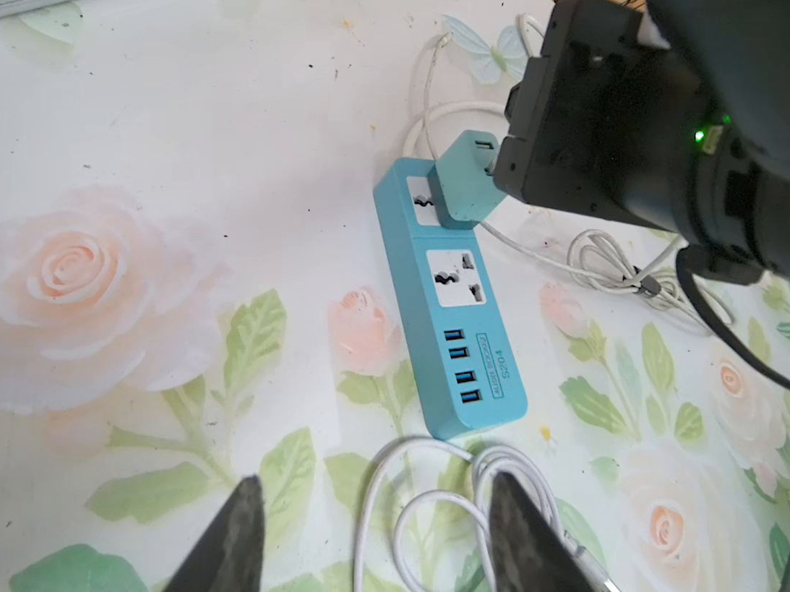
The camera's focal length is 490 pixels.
left or right from the fingertips to the teal USB charging adapter near (x=461, y=177): right
the blue power strip near (x=418, y=291) horizontal offset from tool tip: right: 21 millimeters
fingertip approach offset of the teal USB charging adapter near (x=461, y=177): 208 millimeters
